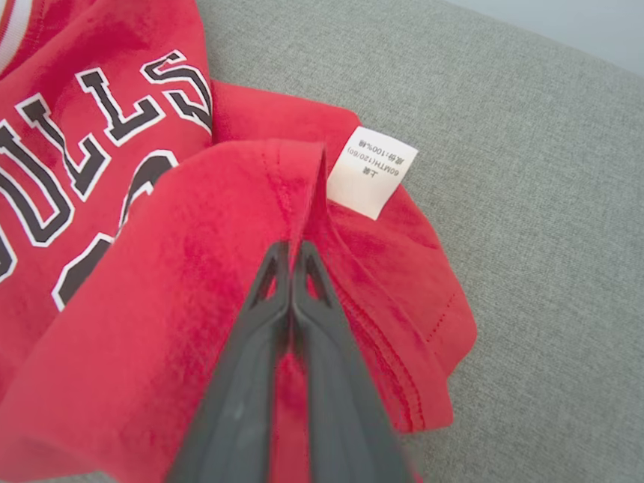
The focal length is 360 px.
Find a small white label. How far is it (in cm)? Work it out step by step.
Location: (371, 171)
Edge pixels: (349, 208), (388, 136)
Size in the image = √((388 − 349)² + (208 − 136)²) = 82 px
Physical size ≈ 3.1 cm
Depth = focal length × physical size / size in the image = 360 × 3.1 / 82 = 13.6 cm
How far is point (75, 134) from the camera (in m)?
0.172
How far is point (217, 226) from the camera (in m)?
0.123
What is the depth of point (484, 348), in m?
0.143
